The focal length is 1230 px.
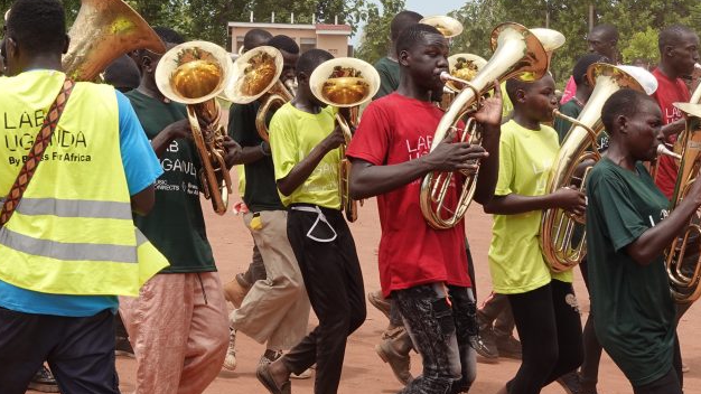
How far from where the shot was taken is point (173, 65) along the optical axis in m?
5.93

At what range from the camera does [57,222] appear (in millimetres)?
4245

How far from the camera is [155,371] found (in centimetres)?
570

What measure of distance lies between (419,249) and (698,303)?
6.94 m

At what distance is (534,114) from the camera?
6599 mm

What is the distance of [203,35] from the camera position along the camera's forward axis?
51958mm

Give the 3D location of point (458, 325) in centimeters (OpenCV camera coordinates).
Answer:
(49, 58, 565)

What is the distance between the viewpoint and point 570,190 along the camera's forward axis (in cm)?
612

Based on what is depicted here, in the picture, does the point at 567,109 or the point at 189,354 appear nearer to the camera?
the point at 189,354

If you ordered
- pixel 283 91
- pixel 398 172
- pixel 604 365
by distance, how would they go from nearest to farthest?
1. pixel 398 172
2. pixel 283 91
3. pixel 604 365

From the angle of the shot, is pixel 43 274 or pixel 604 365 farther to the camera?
pixel 604 365

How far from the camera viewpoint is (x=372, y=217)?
57.2 feet

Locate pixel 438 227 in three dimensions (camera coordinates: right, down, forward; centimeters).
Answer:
(39, 14, 548)

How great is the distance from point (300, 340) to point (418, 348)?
1.99 m

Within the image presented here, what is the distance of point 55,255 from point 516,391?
2818mm

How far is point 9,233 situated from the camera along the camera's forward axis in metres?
4.26

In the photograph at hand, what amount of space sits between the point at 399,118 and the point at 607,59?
4.90m

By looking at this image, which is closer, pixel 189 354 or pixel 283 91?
pixel 189 354

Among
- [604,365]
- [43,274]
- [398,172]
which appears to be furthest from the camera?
[604,365]

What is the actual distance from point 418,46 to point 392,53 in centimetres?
236

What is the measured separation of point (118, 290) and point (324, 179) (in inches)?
116

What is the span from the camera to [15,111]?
420 cm

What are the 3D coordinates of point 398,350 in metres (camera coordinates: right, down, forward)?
(0.30, 0.96, 7.75)
